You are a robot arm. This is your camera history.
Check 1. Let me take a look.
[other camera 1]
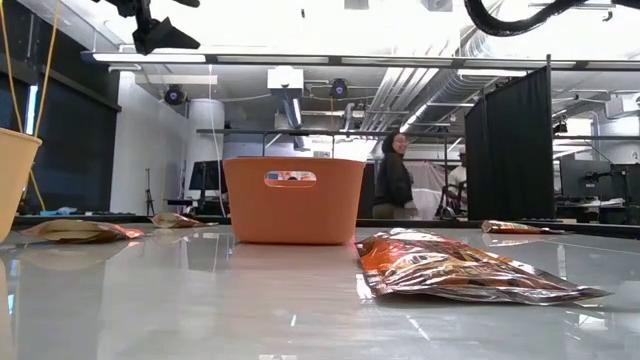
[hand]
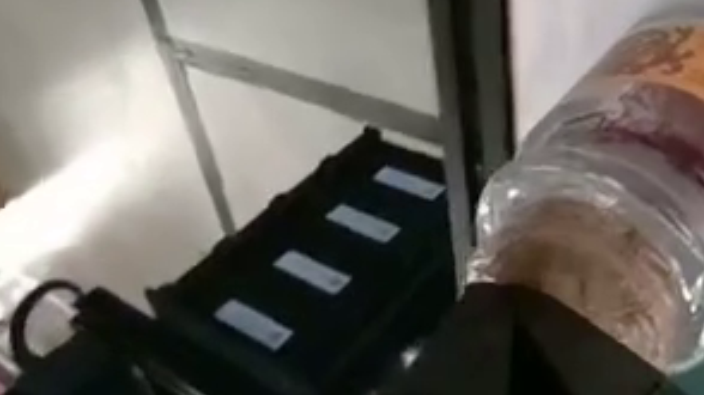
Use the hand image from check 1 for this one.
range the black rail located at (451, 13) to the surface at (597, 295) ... 9 centimeters
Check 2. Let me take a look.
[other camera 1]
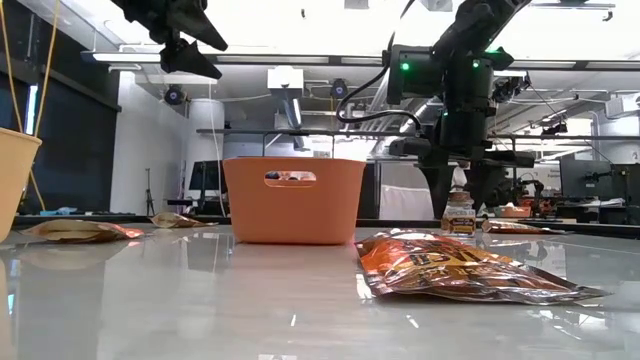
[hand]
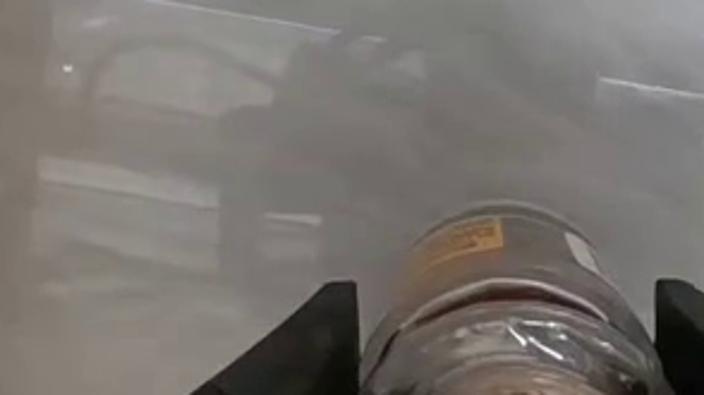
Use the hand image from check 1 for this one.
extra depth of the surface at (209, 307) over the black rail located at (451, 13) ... 23 centimeters
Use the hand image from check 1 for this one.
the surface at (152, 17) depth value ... 176 centimeters
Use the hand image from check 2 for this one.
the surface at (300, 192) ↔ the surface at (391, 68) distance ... 3 centimeters
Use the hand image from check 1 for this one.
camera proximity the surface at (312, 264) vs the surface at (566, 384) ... the surface at (566, 384)
